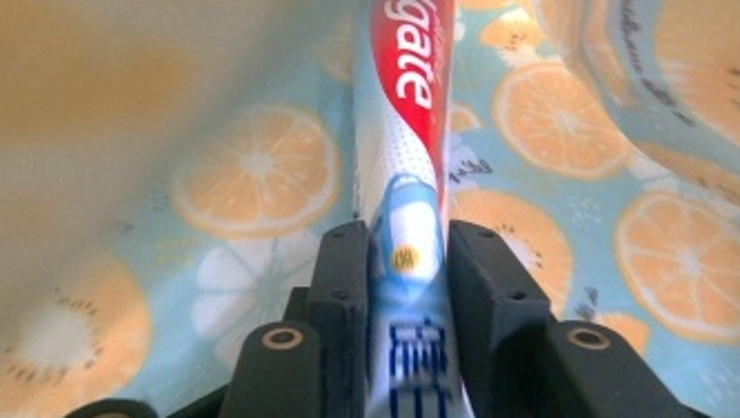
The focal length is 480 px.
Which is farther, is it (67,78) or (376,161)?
(67,78)

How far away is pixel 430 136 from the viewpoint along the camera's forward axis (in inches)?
4.66

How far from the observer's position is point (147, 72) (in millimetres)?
156

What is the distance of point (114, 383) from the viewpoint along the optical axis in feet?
0.36

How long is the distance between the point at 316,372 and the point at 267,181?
89 mm

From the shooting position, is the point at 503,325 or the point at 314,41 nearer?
the point at 503,325

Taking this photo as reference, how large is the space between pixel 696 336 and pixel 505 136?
3.24 inches

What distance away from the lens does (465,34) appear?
188 millimetres

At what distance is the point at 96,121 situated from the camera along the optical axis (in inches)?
5.67

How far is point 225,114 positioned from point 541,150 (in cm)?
10.4

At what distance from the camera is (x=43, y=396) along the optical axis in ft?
0.35

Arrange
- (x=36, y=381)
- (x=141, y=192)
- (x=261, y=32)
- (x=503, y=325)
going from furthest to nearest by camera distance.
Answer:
(x=261, y=32), (x=141, y=192), (x=36, y=381), (x=503, y=325)

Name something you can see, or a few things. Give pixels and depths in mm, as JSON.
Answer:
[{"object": "orange-fruit cloth bag", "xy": [672, 265], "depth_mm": 147}]

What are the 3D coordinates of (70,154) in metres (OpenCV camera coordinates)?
(-0.086, -0.016, 0.137)

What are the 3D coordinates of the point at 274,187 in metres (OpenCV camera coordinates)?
(-0.028, -0.006, 0.141)

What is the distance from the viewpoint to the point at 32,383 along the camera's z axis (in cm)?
10.7

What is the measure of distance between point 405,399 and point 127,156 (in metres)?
0.11

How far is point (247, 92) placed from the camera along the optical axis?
0.518 feet
